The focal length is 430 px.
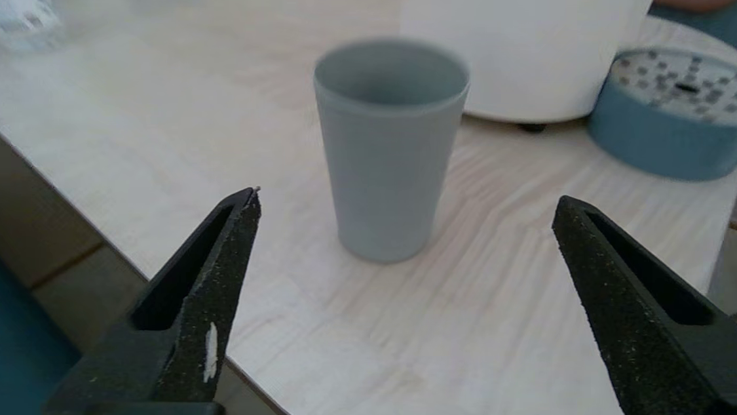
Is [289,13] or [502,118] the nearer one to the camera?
[502,118]

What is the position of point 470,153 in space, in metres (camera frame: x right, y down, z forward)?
(0.088, -0.046, 0.372)

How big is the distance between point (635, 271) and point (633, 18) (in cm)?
30.3

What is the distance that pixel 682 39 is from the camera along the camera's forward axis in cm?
55.2

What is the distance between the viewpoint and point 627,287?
93 mm

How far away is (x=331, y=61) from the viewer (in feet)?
0.785

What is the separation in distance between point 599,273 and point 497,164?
265 millimetres

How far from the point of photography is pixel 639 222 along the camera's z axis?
307 mm

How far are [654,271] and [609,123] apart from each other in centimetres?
30.7

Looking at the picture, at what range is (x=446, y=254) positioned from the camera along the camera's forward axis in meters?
0.291

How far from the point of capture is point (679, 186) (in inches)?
13.16

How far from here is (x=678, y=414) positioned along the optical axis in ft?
0.247

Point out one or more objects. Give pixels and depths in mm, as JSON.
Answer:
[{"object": "grey-blue tumbler", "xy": [390, 146], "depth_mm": 217}]

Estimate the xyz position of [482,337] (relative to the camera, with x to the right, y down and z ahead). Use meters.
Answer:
(0.066, 0.075, 0.246)

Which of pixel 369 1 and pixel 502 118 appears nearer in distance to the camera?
pixel 502 118

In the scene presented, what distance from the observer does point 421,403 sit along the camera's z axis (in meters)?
0.220

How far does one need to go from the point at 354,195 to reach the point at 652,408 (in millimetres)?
186
